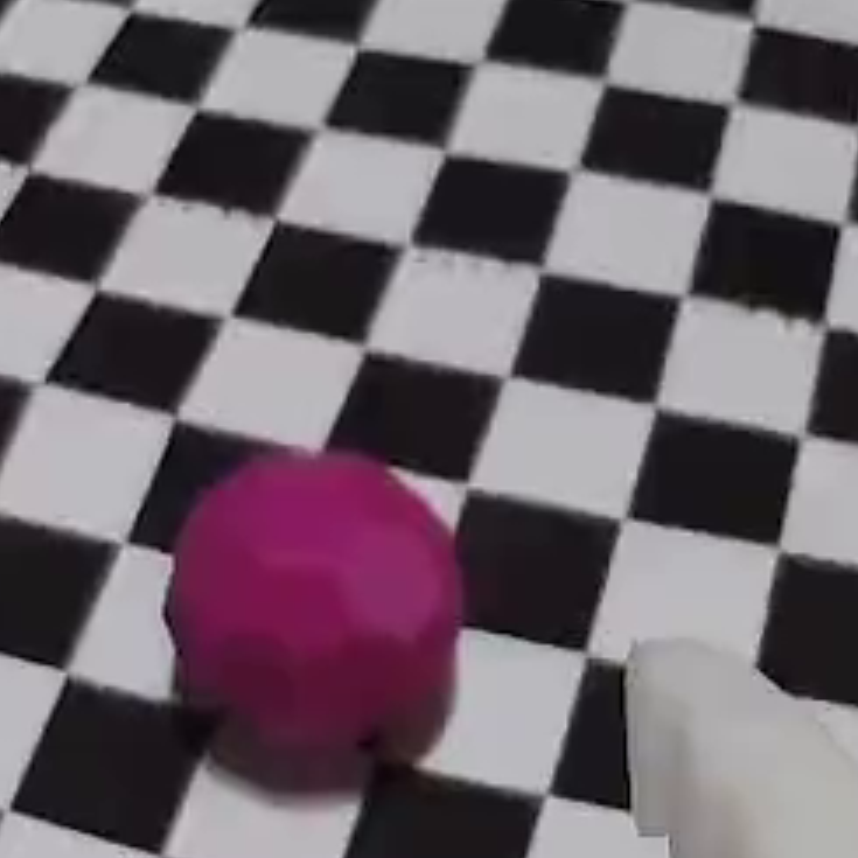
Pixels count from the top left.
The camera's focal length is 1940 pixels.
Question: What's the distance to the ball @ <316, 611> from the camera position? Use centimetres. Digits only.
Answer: 20.2

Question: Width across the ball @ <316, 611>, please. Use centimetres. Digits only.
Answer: 3.2

